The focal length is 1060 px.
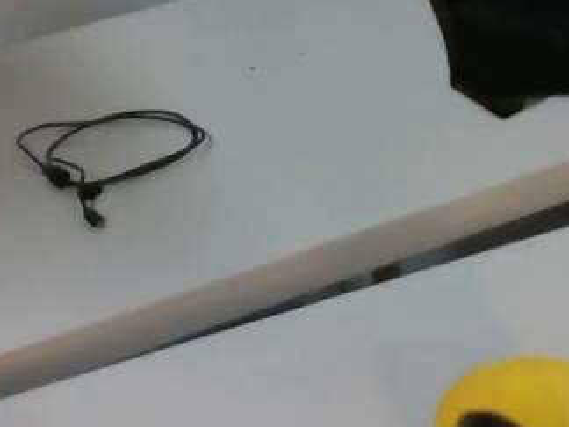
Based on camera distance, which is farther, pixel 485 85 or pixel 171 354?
pixel 171 354

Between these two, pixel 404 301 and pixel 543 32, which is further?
pixel 404 301

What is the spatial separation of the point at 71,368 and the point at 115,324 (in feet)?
0.141

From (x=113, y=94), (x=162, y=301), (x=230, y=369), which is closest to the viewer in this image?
(x=230, y=369)

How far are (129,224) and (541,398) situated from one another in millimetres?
464

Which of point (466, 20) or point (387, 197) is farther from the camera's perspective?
point (387, 197)

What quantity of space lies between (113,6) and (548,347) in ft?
3.341

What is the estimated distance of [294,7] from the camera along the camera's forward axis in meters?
1.267

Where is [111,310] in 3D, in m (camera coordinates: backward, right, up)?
(-0.744, -0.121, -0.067)

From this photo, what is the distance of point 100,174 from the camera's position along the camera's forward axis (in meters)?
0.944

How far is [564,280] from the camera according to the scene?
66.7 centimetres

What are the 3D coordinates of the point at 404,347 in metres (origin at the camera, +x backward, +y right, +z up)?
(-0.631, 0.071, -0.079)

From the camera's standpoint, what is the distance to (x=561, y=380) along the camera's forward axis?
459mm

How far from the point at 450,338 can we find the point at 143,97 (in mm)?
554

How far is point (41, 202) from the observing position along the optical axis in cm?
91.3

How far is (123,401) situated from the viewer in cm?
62.6

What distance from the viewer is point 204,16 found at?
4.203 feet

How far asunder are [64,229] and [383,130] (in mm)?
287

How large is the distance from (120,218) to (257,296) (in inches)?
6.05

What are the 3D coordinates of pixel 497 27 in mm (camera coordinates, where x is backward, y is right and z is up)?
(-200, 40, 35)

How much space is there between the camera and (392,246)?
0.803 m

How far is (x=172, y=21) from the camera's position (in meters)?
1.287

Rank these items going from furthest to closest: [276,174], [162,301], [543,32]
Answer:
1. [276,174]
2. [162,301]
3. [543,32]
